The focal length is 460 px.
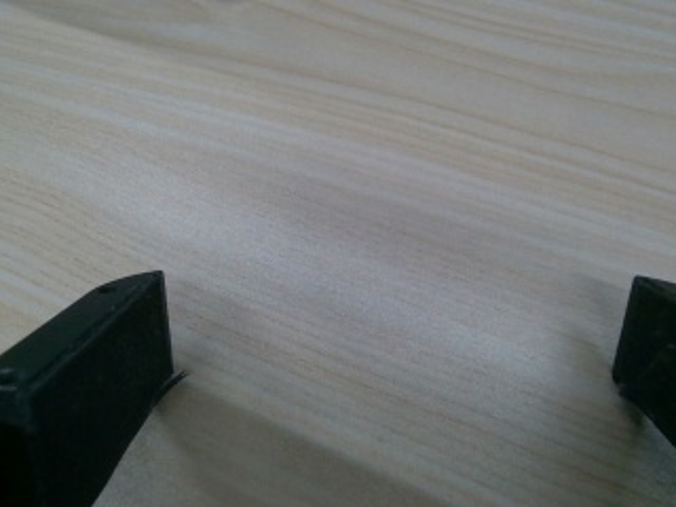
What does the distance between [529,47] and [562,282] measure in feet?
0.26

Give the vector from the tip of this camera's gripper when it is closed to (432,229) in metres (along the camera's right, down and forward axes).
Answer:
(0.013, -0.015, 0.001)

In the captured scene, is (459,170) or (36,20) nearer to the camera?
(459,170)

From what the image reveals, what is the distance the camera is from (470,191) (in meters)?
0.12

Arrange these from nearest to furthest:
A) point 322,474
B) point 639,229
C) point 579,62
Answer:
point 322,474 < point 639,229 < point 579,62

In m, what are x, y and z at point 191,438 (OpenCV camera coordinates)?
(-0.030, 0.037, 0.093)

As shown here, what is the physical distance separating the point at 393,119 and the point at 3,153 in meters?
0.11

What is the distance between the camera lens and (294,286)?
107mm

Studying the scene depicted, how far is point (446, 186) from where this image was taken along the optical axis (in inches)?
4.69

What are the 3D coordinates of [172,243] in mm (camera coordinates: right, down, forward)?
(-40, -2, 112)

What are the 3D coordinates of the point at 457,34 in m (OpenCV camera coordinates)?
(0.038, -0.069, 0.145)

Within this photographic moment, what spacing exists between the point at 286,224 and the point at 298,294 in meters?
0.02

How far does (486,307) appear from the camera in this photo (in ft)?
0.34

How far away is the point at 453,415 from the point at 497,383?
0.47 inches

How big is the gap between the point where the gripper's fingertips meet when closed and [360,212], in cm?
2.0

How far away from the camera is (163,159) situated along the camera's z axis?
0.12 m

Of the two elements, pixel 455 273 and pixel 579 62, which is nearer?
pixel 455 273

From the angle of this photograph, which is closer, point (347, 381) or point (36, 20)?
point (347, 381)

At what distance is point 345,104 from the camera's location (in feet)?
0.43

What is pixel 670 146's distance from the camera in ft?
0.41

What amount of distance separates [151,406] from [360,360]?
42 mm

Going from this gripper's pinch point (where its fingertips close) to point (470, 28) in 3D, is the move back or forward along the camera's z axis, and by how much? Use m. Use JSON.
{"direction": "forward", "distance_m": 0.034}

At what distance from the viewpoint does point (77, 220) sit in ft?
0.38

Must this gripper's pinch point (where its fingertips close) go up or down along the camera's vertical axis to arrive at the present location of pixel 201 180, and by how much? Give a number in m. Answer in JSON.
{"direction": "up", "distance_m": 0.028}

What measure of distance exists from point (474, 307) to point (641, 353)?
3.4 centimetres

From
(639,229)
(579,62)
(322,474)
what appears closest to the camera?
(322,474)

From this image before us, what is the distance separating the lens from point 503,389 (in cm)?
9.6
